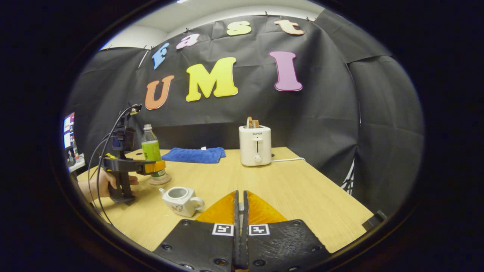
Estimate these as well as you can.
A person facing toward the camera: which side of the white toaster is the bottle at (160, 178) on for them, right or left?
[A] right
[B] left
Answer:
[A]
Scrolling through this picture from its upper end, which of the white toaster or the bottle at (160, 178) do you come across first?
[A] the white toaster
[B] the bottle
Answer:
[A]
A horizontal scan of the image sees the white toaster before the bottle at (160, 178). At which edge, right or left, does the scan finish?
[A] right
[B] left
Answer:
[B]
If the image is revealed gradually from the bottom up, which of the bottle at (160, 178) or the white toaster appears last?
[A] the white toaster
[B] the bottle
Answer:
[A]
